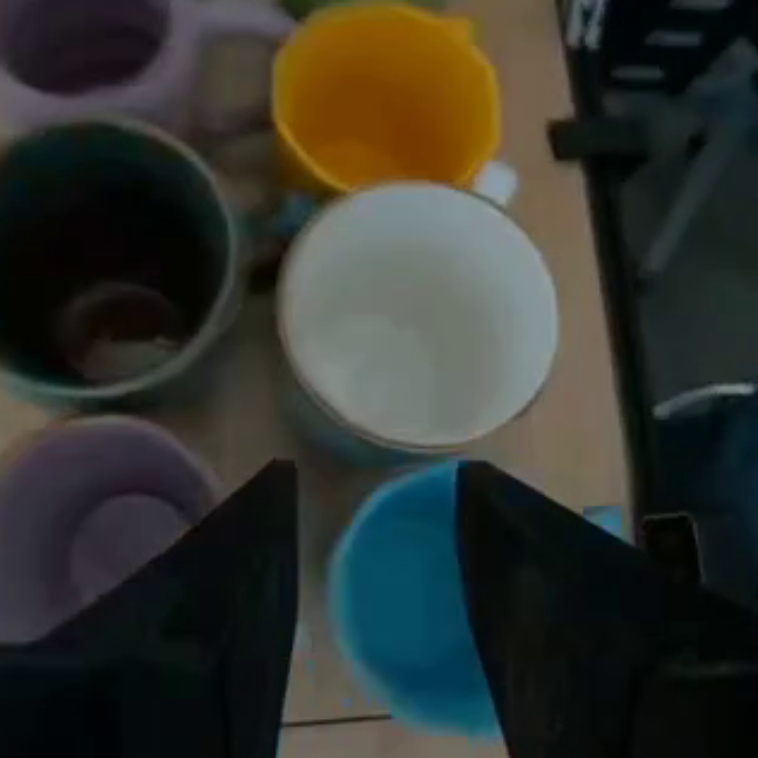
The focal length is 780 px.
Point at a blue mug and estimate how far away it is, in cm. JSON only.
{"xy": [416, 634], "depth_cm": 26.3}
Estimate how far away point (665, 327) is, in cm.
125.0
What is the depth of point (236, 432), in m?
0.352
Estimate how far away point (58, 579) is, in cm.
29.3
